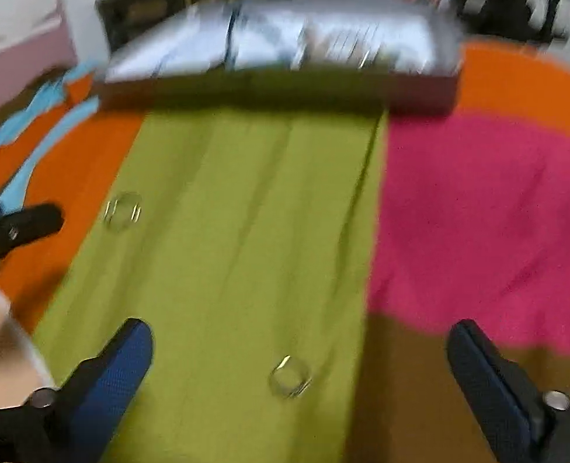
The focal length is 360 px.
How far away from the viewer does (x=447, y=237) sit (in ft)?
0.691

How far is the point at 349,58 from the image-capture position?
263 mm

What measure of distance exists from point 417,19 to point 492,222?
0.317 metres

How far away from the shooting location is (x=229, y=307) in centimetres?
20.5

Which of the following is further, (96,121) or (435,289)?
(96,121)

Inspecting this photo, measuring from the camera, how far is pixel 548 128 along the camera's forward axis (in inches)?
9.10

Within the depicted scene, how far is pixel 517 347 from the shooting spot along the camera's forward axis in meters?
0.173

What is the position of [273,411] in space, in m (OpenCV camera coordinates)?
(-0.007, 0.097, 0.175)

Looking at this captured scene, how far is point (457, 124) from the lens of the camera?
0.244 metres

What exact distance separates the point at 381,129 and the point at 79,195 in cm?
26.0

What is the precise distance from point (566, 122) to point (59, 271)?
1.445ft

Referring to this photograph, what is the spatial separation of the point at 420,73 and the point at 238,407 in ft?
0.781

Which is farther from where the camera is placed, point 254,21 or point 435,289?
point 254,21

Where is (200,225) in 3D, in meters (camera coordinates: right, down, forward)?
(-0.057, -0.004, 0.236)

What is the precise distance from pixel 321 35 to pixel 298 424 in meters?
0.398

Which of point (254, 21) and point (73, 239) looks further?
point (254, 21)

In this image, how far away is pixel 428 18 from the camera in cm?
37.1

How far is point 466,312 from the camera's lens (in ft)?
0.625

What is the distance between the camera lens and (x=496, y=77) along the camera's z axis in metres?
0.289

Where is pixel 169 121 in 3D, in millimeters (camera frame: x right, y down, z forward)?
(-105, -99, 301)

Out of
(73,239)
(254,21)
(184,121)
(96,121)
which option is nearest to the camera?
(73,239)

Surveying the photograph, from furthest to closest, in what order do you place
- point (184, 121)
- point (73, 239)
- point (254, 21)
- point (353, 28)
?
1. point (254, 21)
2. point (353, 28)
3. point (184, 121)
4. point (73, 239)

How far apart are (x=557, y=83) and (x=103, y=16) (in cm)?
136.1
